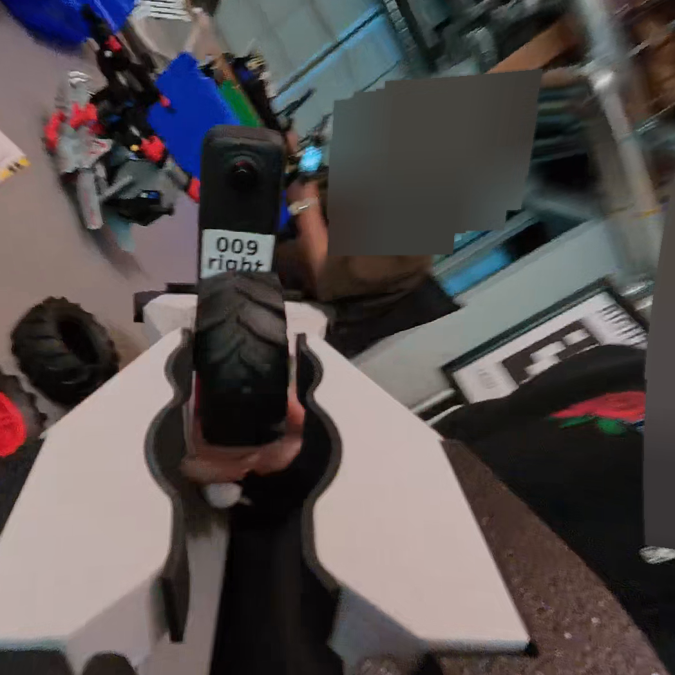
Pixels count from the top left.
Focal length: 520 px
[INFO] the black treaded tyre at (241, 362) to the part-built model at (110, 148) dist: 12.8 inches
[INFO] sensor-to-black treaded tyre at (241, 362) distance: 5.5 inches
[INFO] farther of the point at (87, 461) and the point at (583, 55): the point at (583, 55)
[INFO] the part-built model at (110, 148) camera range: 15.3 inches
[INFO] foreground pick, the point at (305, 633) vs the point at (17, 520): the point at (17, 520)
[INFO] depth to the point at (178, 373): 4.5 inches
[INFO] depth reading for the point at (544, 669): 2.4 inches
[INFO] camera range to the point at (33, 218): 12.9 inches
